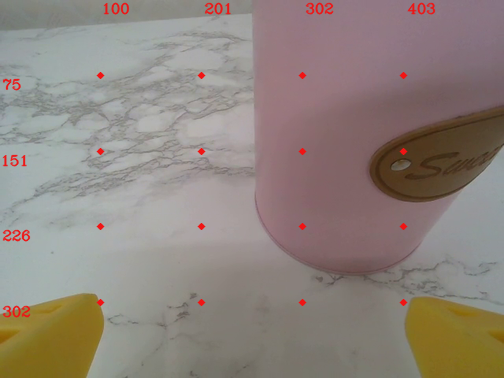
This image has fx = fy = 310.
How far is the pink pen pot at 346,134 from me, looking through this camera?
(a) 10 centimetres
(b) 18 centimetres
(a)
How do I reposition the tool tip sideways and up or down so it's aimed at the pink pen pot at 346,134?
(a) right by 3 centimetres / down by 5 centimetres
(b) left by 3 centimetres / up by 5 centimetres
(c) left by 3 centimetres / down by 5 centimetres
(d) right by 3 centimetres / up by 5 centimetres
(d)
